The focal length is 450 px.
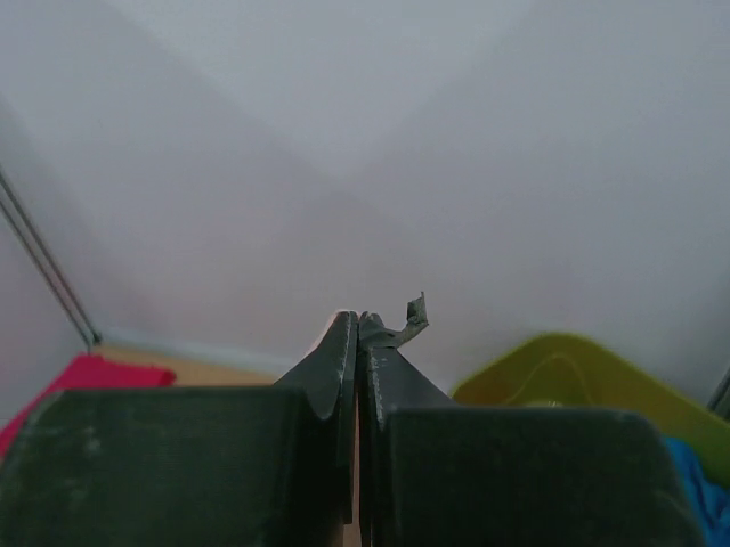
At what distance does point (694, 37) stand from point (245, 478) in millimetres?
575

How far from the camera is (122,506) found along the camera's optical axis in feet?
0.10

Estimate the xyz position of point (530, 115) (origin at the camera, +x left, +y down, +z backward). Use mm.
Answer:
(-189, -182, -512)

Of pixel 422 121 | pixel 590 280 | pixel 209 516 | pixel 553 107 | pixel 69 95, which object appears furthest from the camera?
pixel 69 95

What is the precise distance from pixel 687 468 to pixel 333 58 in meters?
0.67

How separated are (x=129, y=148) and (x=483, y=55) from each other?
535 mm

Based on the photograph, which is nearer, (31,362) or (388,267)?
(388,267)

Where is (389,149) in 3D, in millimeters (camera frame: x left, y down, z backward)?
(-29, -159, -578)

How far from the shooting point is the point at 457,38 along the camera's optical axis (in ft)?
1.60

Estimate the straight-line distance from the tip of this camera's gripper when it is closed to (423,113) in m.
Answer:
0.45

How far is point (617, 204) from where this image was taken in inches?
21.27

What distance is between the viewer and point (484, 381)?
2.082ft

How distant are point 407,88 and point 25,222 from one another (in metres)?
0.76

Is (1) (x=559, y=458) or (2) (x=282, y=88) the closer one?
(1) (x=559, y=458)

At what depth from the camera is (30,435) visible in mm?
33

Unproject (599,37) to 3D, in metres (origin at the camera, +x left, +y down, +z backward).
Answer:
(-0.239, -0.243, -0.454)

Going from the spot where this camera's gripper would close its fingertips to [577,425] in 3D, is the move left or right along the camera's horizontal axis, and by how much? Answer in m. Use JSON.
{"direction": "right", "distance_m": 0.019}

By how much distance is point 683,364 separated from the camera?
640 mm

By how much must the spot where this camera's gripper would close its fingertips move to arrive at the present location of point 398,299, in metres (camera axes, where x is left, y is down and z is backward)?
(-0.053, 0.023, -0.559)

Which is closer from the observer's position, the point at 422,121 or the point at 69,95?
the point at 422,121

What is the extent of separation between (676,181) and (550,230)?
14.7cm

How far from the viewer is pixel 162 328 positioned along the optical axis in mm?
914

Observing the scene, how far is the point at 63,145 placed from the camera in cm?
71.6

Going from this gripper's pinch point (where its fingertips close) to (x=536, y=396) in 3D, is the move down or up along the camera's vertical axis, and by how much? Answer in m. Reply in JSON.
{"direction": "down", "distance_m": 0.180}

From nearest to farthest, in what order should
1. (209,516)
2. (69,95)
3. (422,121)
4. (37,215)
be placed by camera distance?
(209,516), (422,121), (69,95), (37,215)

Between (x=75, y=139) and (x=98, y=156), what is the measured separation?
4.2 cm

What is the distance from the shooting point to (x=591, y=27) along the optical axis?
45.2cm
